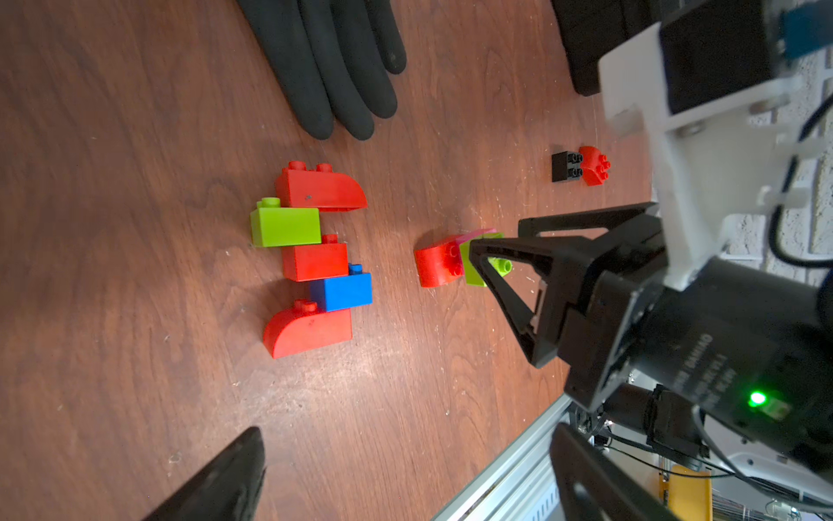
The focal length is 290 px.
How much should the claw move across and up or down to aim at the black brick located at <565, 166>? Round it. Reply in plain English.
Shift it 0.19 m right and 0.03 m up.

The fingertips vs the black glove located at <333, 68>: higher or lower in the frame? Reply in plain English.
In the frame, the fingertips appear lower than the black glove located at <333, 68>.

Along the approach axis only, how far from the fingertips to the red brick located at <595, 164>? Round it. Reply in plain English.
Approximately 0.36 m.

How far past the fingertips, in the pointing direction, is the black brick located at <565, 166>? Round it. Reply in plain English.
0.31 m forward.

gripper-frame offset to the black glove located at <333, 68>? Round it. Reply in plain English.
0.05 m left, 0.11 m up and 0.15 m forward in the hand's frame.

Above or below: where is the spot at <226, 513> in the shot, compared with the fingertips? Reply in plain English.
The spot at <226, 513> appears below the fingertips in the shot.

